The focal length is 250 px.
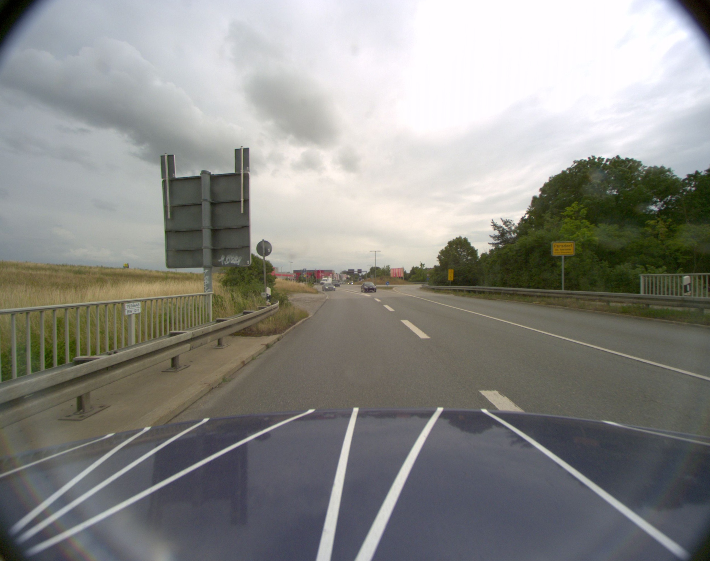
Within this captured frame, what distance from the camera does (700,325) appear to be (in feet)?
21.8

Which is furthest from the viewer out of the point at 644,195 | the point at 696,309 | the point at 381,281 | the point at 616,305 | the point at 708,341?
the point at 381,281

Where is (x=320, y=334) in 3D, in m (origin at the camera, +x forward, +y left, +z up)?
(7.74, 1.10, -1.60)

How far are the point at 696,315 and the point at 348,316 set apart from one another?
1111 cm

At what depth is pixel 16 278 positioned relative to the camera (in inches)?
832

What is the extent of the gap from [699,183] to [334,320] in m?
28.7

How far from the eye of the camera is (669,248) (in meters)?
15.5

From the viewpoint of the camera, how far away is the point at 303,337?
24.3ft

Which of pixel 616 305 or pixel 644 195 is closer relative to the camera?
pixel 616 305

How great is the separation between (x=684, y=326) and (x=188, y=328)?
13335 millimetres

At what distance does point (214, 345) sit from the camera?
15.1ft

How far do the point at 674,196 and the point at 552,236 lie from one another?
10.9 meters

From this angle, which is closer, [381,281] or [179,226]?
[179,226]

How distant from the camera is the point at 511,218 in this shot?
32.3 meters

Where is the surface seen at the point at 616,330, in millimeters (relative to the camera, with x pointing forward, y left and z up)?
(7037, -7346, -1341)

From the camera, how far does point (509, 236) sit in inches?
1337

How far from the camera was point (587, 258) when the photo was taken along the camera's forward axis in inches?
591

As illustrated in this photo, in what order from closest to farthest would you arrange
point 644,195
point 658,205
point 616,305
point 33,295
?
point 616,305 < point 33,295 < point 644,195 < point 658,205

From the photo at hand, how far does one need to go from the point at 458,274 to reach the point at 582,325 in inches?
1243

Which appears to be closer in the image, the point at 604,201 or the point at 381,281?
the point at 604,201

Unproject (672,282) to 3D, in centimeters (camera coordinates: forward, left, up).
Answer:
(990, -1257, 2)

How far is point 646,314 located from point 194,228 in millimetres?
15870

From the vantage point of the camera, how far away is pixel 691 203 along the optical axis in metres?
19.3
